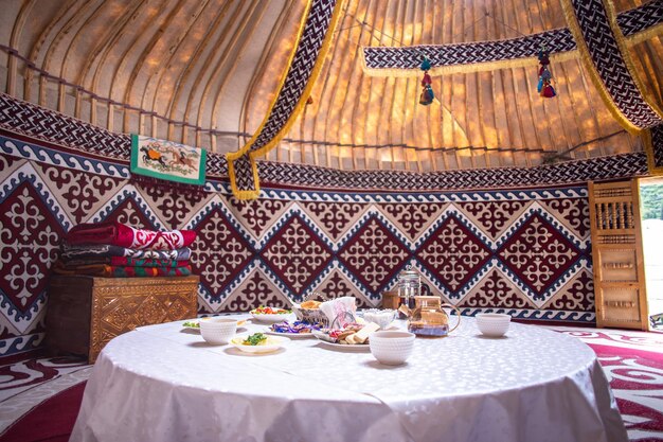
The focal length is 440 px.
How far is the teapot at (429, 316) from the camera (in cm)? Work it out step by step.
Endpoints: (398, 310), (459, 310)
True size: about 20.1 cm
Apparent size = 459 - 398 = 61 px
Depth = focal length * true size / apparent size = 440 * 20.1 / 61 = 145.0 cm
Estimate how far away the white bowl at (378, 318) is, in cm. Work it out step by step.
Endpoints: (362, 317), (395, 318)
True size: about 11.7 cm
Apparent size = sqrt((395 - 362)^2 + (318 - 317)^2) = 33 px
Depth = focal length * true size / apparent size = 440 * 11.7 / 33 = 156.0 cm
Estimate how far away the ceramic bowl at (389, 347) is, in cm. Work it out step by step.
Endpoints: (369, 344), (414, 344)
True size: about 10.3 cm
Apparent size = 414 - 369 = 45 px
Depth = focal length * true size / apparent size = 440 * 10.3 / 45 = 100.7 cm
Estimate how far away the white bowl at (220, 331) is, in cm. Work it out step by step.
Endpoints: (199, 329), (237, 329)
True size: about 10.8 cm
Apparent size = 237 - 199 = 38 px
Depth = focal length * true size / apparent size = 440 * 10.8 / 38 = 125.1 cm
